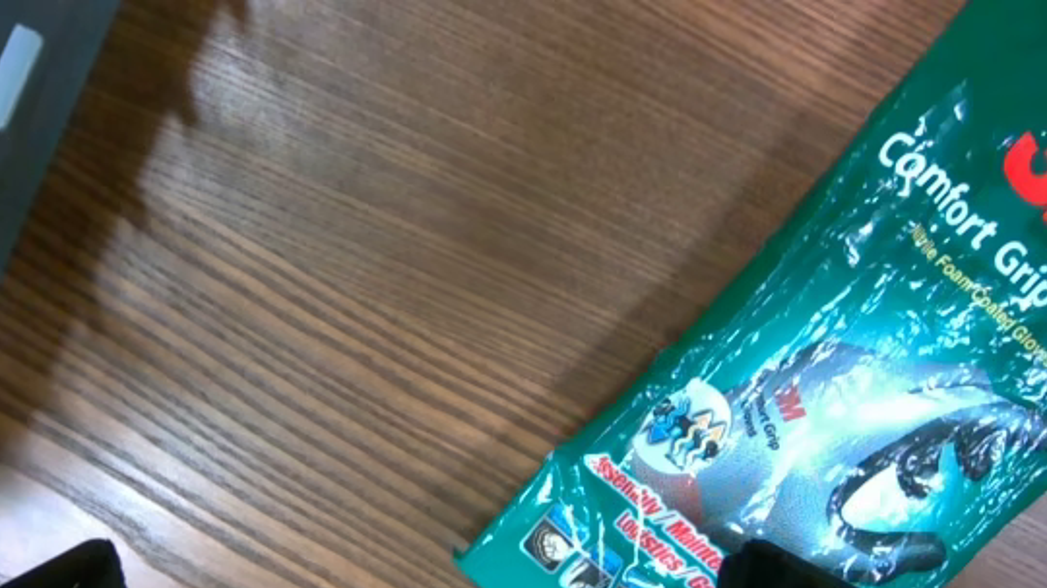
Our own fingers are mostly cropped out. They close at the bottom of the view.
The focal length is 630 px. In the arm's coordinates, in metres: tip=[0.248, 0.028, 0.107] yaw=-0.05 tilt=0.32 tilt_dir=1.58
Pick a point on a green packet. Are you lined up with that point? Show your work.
Green packet: at (828, 429)
Going straight down, the gripper lands at: (437, 400)
Error right in the picture ≈ 0.125 m
Error up in the picture ≈ -0.004 m
Picture right, in the arm's axes = (cos(yaw), sin(yaw)) = (cos(-0.05), sin(-0.05)) = (0.999, -0.050)
Picture up, in the arm's axes = (-sin(yaw), cos(yaw)) = (0.050, 0.999)
Move = error right · picture right + error up · picture up = 0.125 · (0.999, -0.050) + (-0.004) · (0.050, 0.999) = (0.125, -0.010) m
New position = tip + move = (0.248, 0.028) + (0.125, -0.010) = (0.373, 0.018) m
Distance to move = √(0.125² + (-0.010)²) = 0.125 m
Lined up (within 0.02 m)? 0.125 ≥ 0.02, so no
